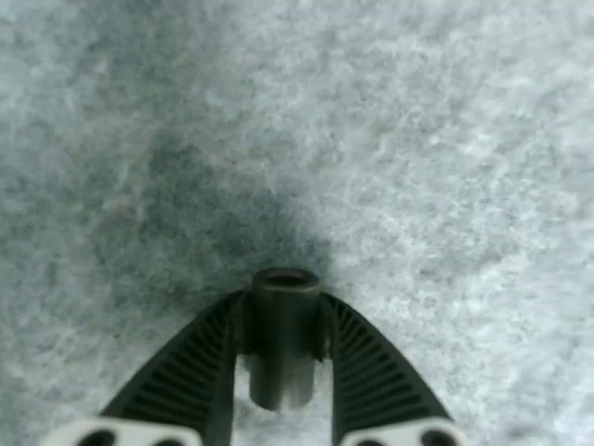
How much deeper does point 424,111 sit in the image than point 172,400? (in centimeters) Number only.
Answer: 4.4
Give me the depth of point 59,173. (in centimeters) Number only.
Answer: 12.0
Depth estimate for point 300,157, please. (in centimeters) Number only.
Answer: 12.4
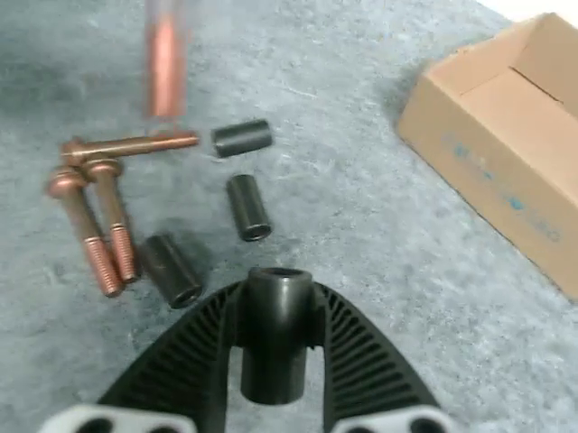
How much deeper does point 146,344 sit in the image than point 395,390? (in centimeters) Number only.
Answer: 10.1
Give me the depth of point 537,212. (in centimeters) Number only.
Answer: 22.4
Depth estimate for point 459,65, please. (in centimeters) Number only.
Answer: 26.5
